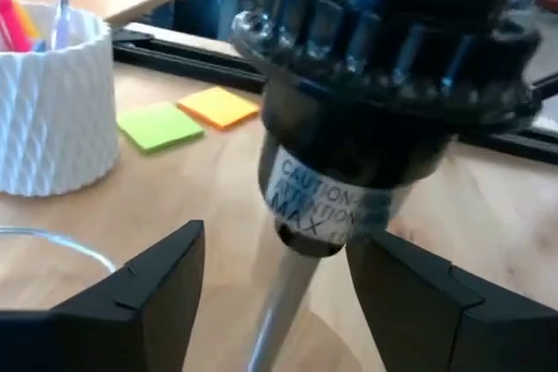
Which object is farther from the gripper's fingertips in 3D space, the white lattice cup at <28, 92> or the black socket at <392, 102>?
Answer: white lattice cup
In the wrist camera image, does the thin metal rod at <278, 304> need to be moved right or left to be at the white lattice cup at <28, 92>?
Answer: left
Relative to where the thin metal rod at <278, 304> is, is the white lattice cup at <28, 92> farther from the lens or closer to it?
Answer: farther
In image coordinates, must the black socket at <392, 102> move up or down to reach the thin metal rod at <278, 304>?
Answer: down
